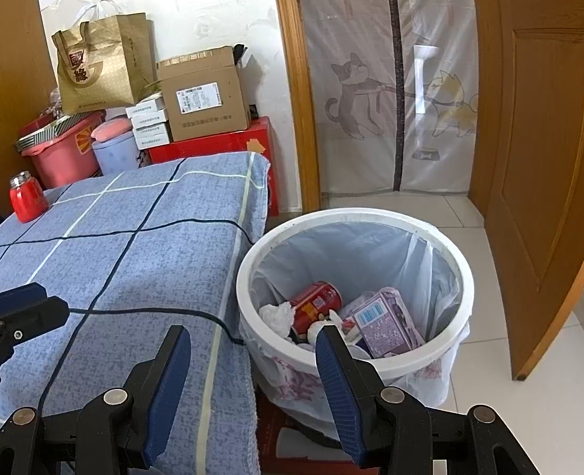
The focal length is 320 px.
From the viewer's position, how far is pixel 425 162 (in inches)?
55.53

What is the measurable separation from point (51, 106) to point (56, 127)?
0.324 metres

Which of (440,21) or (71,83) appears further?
(440,21)

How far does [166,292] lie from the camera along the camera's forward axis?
306mm

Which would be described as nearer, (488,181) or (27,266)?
(27,266)

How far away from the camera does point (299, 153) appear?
1139 mm

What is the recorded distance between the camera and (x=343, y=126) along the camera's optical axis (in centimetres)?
135.2

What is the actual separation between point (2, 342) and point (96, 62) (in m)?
0.961

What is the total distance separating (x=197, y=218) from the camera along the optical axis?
0.424 metres

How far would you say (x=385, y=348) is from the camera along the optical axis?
0.267 m

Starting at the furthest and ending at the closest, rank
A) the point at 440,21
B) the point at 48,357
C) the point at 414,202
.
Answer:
the point at 414,202 → the point at 440,21 → the point at 48,357

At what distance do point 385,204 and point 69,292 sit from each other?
134.7cm

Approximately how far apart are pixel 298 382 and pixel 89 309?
0.234 meters

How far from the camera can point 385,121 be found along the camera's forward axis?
1.322 meters

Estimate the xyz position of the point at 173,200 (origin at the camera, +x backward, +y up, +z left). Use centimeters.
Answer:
(-47.9, 6.0, 18.5)

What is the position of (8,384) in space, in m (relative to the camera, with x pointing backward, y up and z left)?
(-0.202, -0.146, 0.279)

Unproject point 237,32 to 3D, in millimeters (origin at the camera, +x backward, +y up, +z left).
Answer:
(-903, 683, 157)

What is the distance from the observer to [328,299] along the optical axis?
389mm

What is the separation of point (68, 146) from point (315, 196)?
3.014 feet

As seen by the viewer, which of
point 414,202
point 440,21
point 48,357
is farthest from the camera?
point 414,202

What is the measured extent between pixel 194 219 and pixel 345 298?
23.0 centimetres

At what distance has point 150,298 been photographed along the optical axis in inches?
11.87

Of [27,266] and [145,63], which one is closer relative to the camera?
[27,266]
